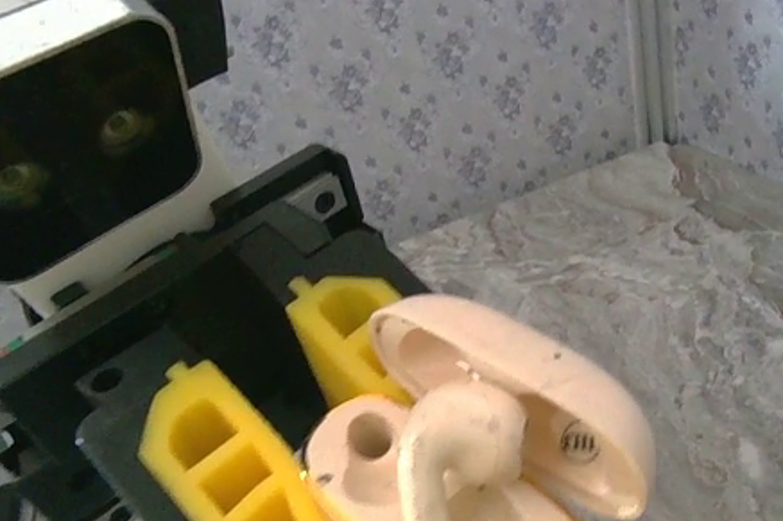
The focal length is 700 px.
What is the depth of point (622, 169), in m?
0.790
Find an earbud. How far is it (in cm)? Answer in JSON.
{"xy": [464, 427], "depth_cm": 9.5}
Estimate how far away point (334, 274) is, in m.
0.142
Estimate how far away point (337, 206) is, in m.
0.171
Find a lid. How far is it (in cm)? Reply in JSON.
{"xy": [588, 453], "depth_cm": 9.6}
